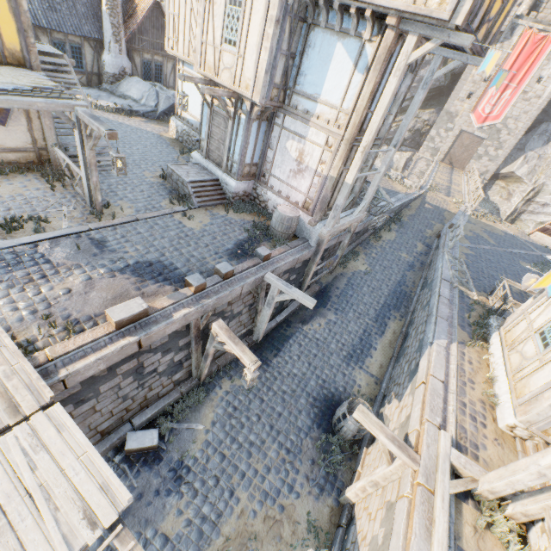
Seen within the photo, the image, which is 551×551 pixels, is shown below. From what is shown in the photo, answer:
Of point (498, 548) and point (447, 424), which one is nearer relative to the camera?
point (498, 548)

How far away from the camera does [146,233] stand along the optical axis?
8.85 metres

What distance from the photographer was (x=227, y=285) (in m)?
8.01

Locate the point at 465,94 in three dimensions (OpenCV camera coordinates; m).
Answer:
(22.09, -21.09, 32.06)

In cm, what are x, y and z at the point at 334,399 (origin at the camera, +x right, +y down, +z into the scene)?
(210, 444, 983)

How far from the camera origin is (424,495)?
5.04m

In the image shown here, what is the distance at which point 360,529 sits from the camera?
6211mm

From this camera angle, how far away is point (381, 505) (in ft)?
19.4

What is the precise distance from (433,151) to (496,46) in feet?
35.9

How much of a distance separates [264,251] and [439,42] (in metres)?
6.93

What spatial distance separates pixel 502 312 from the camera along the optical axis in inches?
427

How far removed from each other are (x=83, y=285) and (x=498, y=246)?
2125 cm

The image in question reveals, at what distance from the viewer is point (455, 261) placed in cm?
1317

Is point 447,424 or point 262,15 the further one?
point 262,15

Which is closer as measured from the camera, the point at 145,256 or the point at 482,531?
the point at 482,531

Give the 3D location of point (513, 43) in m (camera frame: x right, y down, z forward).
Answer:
(24.69, -24.07, 28.58)

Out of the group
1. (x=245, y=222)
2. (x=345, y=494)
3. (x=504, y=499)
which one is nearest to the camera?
(x=504, y=499)

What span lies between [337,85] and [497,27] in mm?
4738

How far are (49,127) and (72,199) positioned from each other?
2.60 metres

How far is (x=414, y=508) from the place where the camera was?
15.9 feet

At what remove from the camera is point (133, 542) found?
3607 millimetres

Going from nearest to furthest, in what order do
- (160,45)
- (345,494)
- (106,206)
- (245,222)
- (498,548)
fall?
(498,548) → (345,494) → (106,206) → (245,222) → (160,45)

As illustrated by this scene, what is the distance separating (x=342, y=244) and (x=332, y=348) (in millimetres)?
4924
